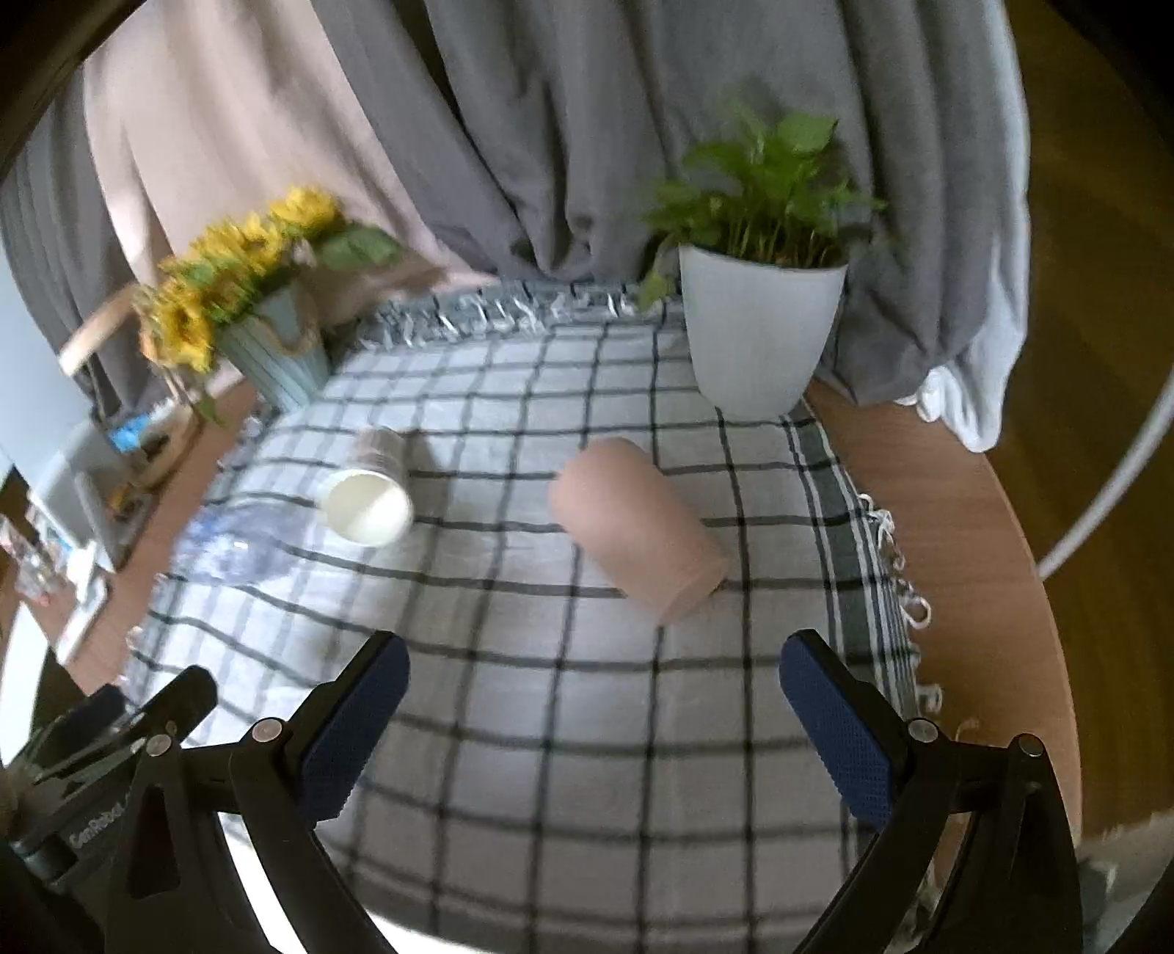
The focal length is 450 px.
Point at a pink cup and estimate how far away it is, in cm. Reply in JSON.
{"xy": [613, 501], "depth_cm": 26.3}
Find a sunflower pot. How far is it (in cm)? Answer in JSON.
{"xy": [275, 346], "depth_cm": 40.9}
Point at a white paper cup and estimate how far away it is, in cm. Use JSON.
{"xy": [365, 501], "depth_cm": 31.8}
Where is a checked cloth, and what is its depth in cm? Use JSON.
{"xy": [585, 776], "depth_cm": 22.0}
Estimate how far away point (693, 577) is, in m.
0.24
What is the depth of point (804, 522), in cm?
30.9
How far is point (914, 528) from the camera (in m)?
0.30
